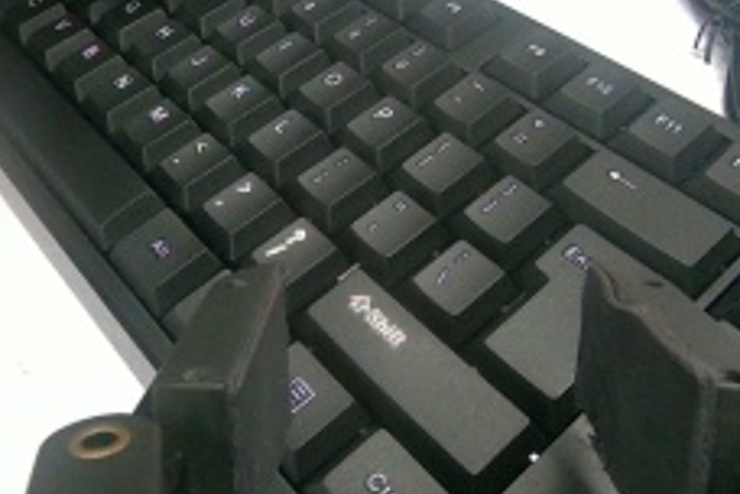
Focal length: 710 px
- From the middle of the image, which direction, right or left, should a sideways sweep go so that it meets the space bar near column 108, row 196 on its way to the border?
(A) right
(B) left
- (B) left
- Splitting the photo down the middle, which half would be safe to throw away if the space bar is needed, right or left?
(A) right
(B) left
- (A) right
